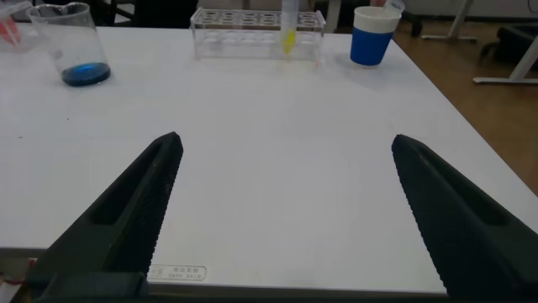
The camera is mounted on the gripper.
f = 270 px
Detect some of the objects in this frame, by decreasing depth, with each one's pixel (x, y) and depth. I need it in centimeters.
test tube with yellow liquid: [289, 16]; 47.7 cm
blue and white cup: [374, 27]; 44.8 cm
clear plastic beaker: [73, 44]; 39.3 cm

